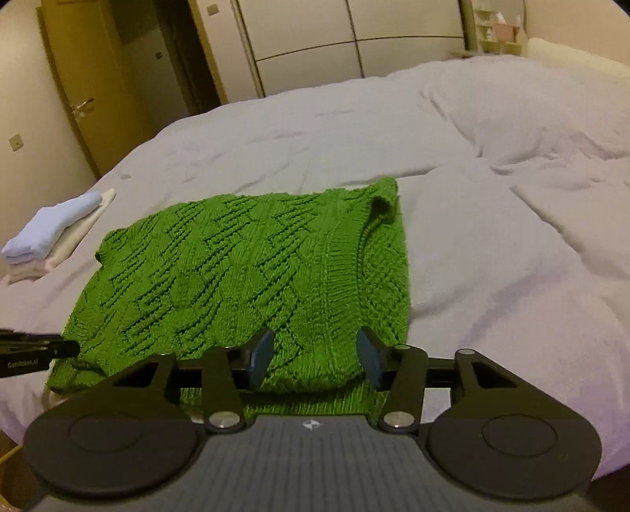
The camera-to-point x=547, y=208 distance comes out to 0.278 m.
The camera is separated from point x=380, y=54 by 1.695 m.
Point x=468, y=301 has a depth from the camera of 0.216 m.
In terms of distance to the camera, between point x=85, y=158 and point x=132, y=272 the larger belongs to point x=85, y=158.
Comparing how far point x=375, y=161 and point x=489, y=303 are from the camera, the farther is point x=375, y=161.
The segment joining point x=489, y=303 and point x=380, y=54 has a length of 2.212 m.
